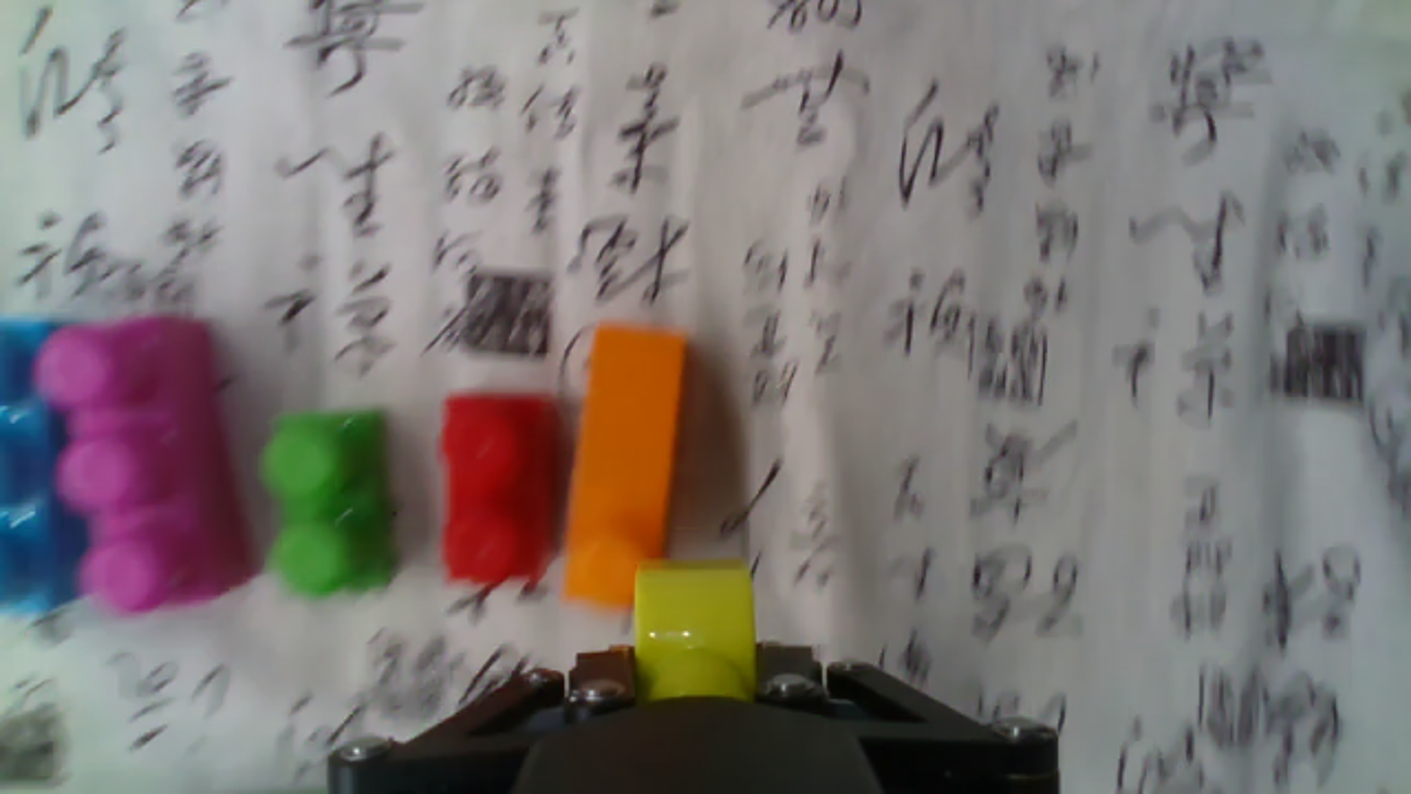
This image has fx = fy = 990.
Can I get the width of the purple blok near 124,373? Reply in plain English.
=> The real width of the purple blok near 124,373 is roughly 5.5cm.
